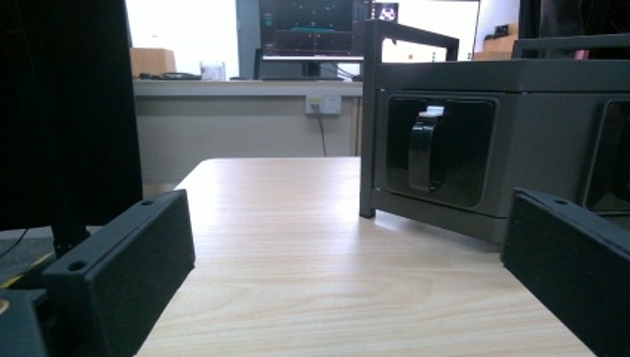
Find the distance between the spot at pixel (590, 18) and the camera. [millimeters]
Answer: 1236
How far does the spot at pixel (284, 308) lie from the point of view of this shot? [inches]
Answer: 6.5
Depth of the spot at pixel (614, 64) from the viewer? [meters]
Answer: 0.186
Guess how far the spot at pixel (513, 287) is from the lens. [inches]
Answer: 7.2
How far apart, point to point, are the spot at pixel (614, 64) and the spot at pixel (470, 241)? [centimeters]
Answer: 13.8
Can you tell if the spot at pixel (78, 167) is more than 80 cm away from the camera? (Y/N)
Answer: Y
